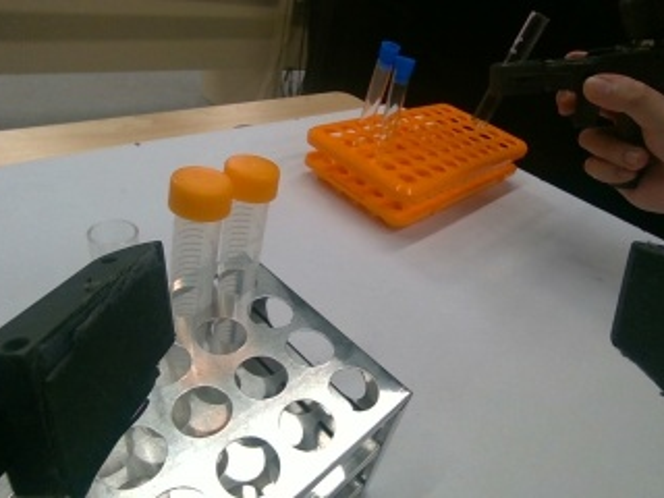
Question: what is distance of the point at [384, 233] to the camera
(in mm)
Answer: Estimated at 387 mm.

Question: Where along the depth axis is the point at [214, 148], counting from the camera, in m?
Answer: Roughly 0.447 m.

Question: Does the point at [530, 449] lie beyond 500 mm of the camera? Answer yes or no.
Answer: No.

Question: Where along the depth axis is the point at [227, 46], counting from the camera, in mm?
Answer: Approximately 1687 mm.

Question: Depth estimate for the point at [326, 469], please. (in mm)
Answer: About 139 mm.

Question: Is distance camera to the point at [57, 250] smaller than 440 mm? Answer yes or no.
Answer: Yes.

